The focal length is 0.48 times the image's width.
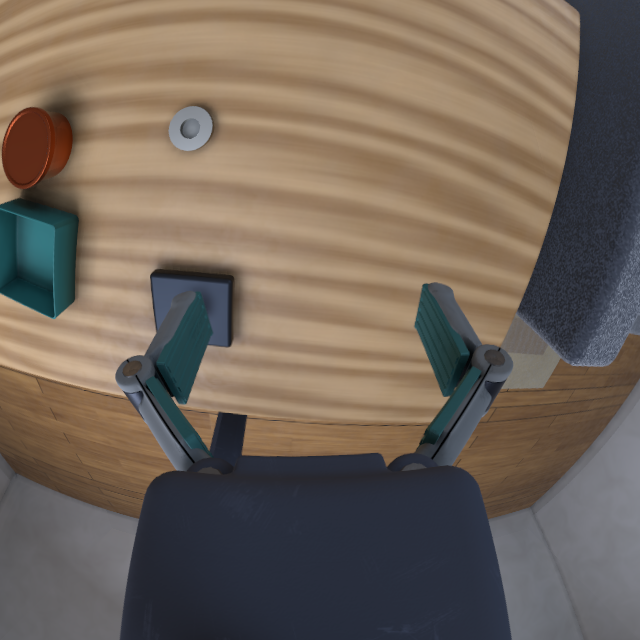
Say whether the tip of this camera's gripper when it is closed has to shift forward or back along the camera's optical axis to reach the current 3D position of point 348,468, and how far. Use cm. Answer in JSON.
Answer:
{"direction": "back", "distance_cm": 7.8}

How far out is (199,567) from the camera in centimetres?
3.7

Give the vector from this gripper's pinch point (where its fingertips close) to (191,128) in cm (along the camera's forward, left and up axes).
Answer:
(13.9, 13.9, 20.7)

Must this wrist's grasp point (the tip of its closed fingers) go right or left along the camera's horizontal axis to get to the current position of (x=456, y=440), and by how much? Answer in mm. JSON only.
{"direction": "right", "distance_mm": 42}

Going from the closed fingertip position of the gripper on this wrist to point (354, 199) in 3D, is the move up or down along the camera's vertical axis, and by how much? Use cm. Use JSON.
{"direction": "up", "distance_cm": 13.2}

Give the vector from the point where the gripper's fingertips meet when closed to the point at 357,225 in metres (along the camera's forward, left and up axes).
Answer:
(0.212, -0.048, 0.105)

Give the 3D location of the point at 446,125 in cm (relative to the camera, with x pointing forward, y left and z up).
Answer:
(28.9, -14.8, 22.7)

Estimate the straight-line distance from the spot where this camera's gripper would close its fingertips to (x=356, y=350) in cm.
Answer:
31.1

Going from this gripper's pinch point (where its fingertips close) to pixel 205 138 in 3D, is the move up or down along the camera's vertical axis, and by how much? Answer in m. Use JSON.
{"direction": "up", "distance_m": 0.191}

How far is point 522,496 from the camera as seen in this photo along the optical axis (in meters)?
2.53

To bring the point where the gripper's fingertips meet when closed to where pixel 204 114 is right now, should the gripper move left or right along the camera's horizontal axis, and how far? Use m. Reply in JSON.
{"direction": "left", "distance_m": 0.120}

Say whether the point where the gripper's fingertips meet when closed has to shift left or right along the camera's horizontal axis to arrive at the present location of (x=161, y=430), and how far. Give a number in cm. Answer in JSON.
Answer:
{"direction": "left", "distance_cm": 4.4}

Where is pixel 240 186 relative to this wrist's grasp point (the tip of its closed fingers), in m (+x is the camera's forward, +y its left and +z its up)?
(0.180, 0.086, 0.144)

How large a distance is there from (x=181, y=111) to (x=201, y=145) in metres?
0.05

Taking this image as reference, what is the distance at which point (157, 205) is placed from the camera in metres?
0.32

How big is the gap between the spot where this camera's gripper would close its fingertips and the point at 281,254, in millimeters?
240

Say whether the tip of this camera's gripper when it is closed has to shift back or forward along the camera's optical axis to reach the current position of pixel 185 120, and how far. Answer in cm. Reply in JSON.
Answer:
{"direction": "forward", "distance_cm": 12.9}

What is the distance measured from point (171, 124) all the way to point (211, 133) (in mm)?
50

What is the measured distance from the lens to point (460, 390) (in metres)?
0.08

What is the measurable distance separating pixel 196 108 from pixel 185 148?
0.155ft
